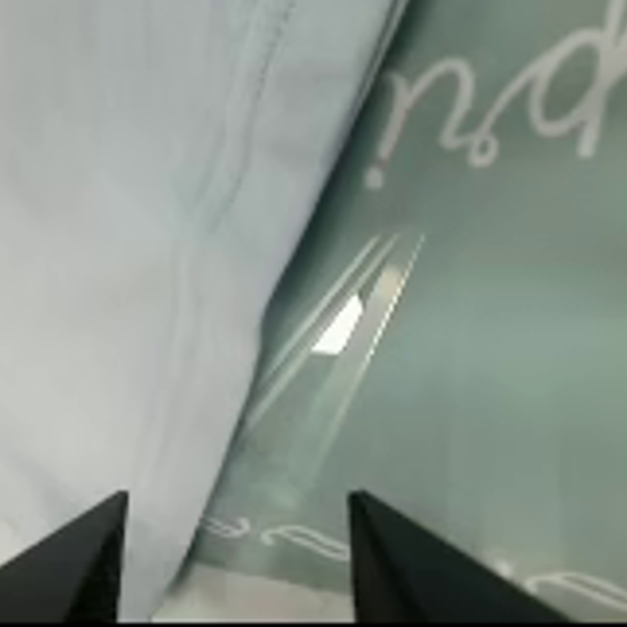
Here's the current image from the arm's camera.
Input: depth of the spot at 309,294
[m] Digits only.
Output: 0.196
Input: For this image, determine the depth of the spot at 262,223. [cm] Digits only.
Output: 18.7
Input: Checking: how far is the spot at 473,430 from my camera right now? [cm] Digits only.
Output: 20.0
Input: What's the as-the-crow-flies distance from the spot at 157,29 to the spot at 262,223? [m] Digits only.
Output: 0.044
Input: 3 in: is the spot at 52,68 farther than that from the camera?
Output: yes
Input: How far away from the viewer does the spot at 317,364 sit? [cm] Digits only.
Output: 20.8
